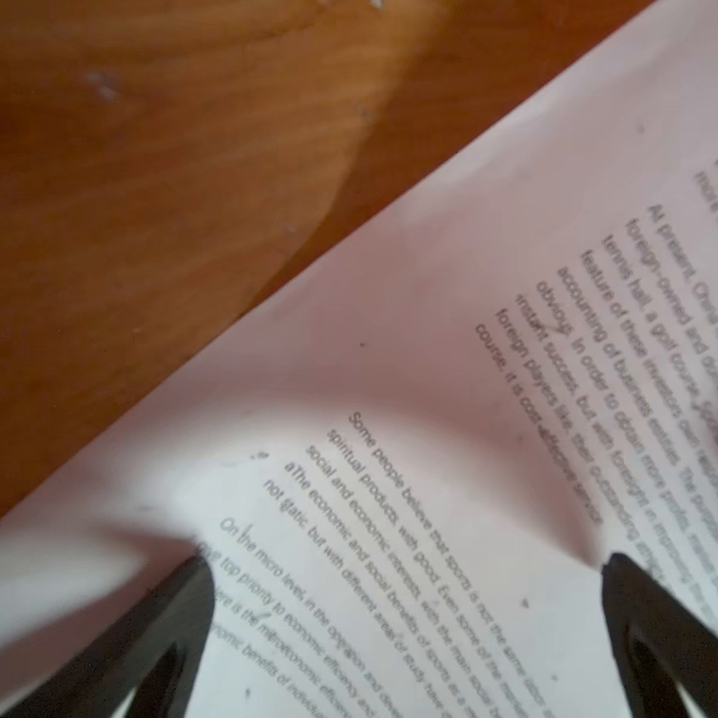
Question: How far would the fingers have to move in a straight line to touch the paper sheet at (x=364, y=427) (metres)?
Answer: 0.03 metres.

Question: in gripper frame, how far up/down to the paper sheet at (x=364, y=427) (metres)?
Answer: 0.03 metres up.

